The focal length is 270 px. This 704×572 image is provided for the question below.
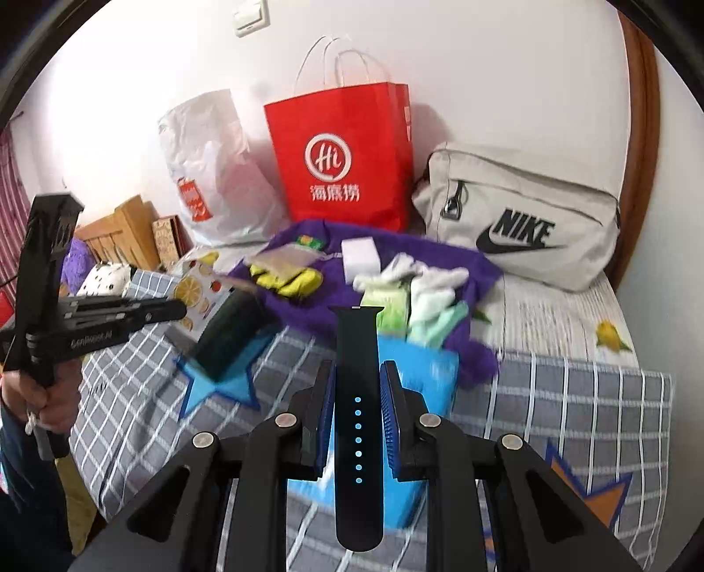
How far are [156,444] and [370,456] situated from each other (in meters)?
0.292

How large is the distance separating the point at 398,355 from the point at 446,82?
1.550ft

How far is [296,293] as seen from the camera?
0.346 meters

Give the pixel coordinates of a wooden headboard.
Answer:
[126,229]

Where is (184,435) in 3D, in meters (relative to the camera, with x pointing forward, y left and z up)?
(0.231, 0.195, -0.152)

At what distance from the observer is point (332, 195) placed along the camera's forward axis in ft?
1.475

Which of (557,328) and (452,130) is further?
(452,130)

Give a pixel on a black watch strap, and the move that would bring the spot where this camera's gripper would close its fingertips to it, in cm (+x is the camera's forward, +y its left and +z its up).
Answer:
[357,396], offset (-1.3, 0.1, -0.7)

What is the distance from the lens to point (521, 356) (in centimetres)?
25.5

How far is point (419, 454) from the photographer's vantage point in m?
0.069

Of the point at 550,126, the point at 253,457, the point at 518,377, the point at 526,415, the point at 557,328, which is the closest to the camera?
the point at 253,457

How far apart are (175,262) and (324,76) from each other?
0.808m

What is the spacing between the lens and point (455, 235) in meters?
0.383

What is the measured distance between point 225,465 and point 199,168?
50.5 centimetres

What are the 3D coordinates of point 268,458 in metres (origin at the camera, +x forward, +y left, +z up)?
(0.061, 0.024, -0.043)

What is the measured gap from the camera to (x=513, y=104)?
0.335m

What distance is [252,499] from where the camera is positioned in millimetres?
47

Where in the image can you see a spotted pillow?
(106, 277)

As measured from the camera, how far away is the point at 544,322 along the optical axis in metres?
0.296

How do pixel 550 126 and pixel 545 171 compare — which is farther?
pixel 550 126
